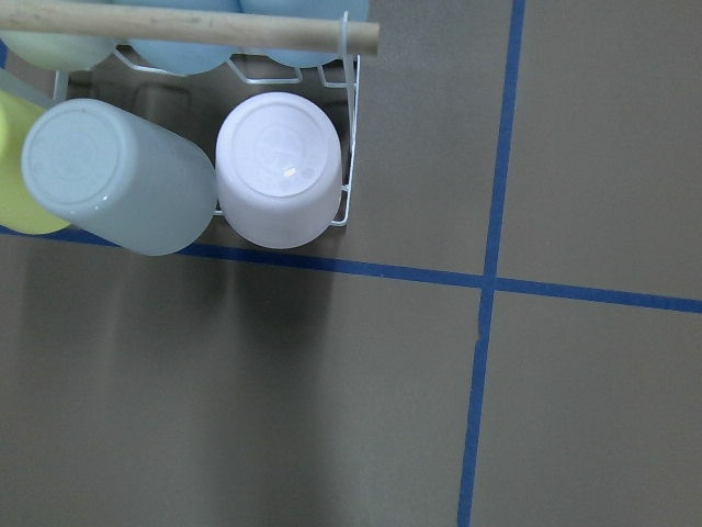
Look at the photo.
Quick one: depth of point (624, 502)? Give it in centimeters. 38.0 cm
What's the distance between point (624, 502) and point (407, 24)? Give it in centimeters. 40.1 cm
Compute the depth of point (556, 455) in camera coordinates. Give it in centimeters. 38.2 cm
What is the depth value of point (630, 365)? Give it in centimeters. 38.5 cm
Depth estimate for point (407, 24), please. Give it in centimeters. 39.7 cm
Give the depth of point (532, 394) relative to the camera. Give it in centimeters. 38.4 cm
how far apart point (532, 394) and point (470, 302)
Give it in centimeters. 8.4 cm
